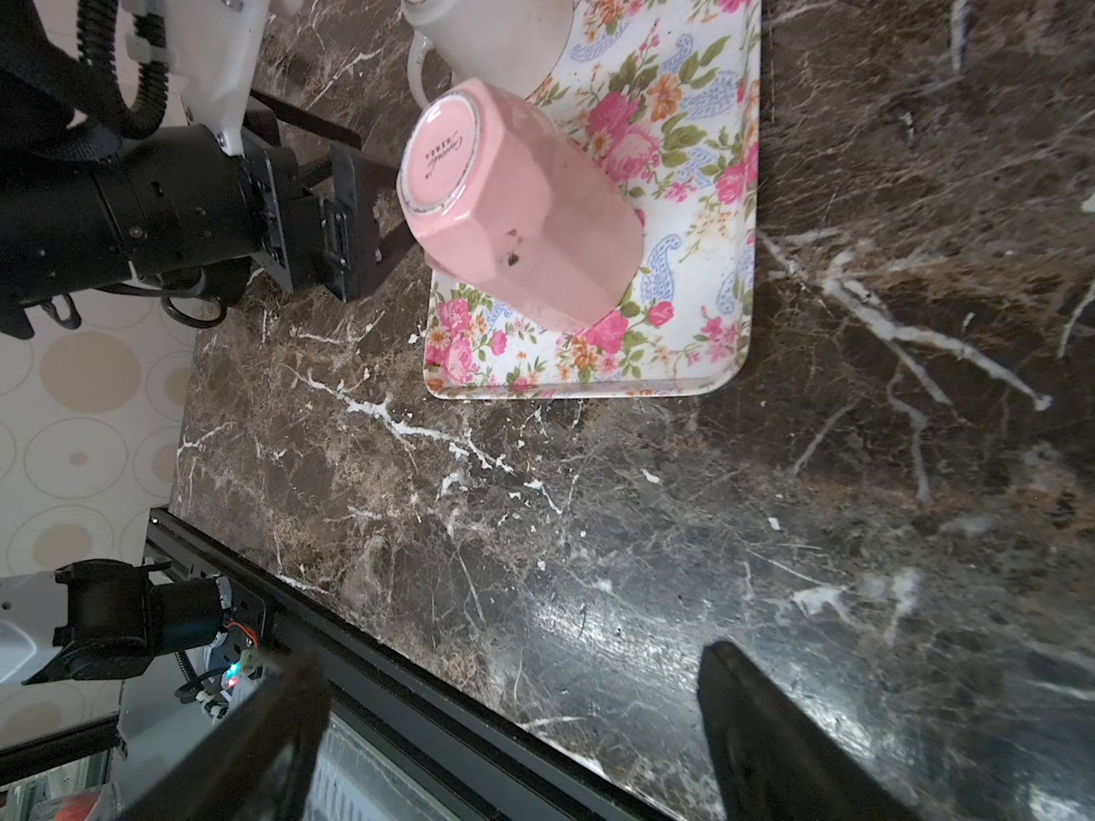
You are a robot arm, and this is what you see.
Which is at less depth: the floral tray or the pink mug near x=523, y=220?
the pink mug
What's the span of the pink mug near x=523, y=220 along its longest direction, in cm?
12.6 cm
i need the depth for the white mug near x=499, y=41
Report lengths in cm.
28.1 cm
